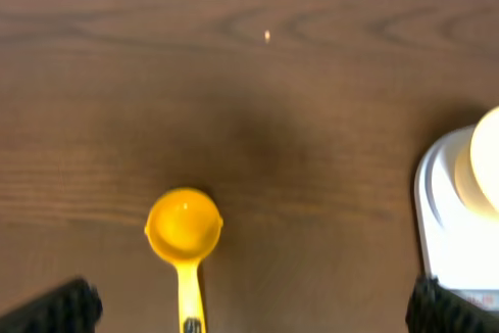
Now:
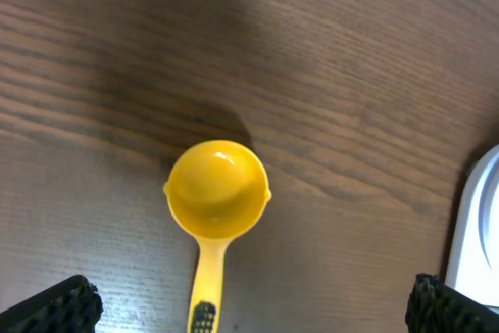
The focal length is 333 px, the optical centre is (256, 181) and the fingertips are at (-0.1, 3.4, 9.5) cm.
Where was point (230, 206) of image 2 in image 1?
[195, 235]
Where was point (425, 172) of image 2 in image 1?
[373, 185]
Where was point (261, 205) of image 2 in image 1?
[217, 230]
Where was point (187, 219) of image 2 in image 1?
[164, 250]
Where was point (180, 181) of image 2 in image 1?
[154, 224]
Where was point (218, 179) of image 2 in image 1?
[182, 217]
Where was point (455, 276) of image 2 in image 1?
[429, 262]
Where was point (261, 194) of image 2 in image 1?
[216, 222]
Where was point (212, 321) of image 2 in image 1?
out of view
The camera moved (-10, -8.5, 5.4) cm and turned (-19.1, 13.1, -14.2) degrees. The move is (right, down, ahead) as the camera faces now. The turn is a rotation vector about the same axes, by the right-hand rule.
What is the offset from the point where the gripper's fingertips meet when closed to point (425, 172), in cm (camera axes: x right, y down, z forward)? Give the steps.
Same point in image 1: (373, 185)
Lens distortion: small
Without the rotation = (373, 185) rotated by (19.1, -13.1, 14.2) degrees = (305, 93)
Disparity in x = 305 - 425 = -120 px
Pixels from centre = 305 - 256 = 49 px
Depth = (focal length * move right - pixels from centre * move ahead) / disparity = (333 * (-10) - 49 * 5.4) / (-120) = (-3330 - 264.6) / (-120) = -3594.6 / (-120) = 30.0 cm
Right of the camera = (x - centre x) * depth / focal length = (425 - 256) * 30.0 / 333 = 15.2 cm
Down from the camera = (y - centre y) * depth / focal length = (172 - 181) * 30.0 / 333 = -0.8 cm
From the fingertips = (right, down, depth) - fingertips = (15.2, -0.8, 30.0) - (-0.1, 3.4, 9.5) = (15.3, -4.2, 20.5) cm
Between the fingers? no
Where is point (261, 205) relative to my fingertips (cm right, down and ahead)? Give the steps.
Same point in image 1: (217, 230)
Lens distortion: small
Without the rotation = (217, 230) rotated by (19.1, -13.1, 14.2) degrees = (138, 96)
Disparity in x = 138 - 261 = -123 px
Pixels from centre = 138 - 256 = -118 px
Depth = (focal length * move right - pixels from centre * move ahead) / disparity = (333 * (-10) - (-118) * 5.4) / (-123) = (-3330 - (-637.2)) / (-123) = -2692.8 / (-123) = 21.9 cm
Right of the camera = (x - centre x) * depth / focal length = (261 - 256) * 21.9 / 333 = 0.3 cm
Down from the camera = (y - centre y) * depth / focal length = (205 - 181) * 21.9 / 333 = 1.6 cm
From the fingertips = (right, down, depth) - fingertips = (0.3, 1.6, 21.9) - (-0.1, 3.4, 9.5) = (0.4, -1.8, 12.4) cm
Between the fingers? no
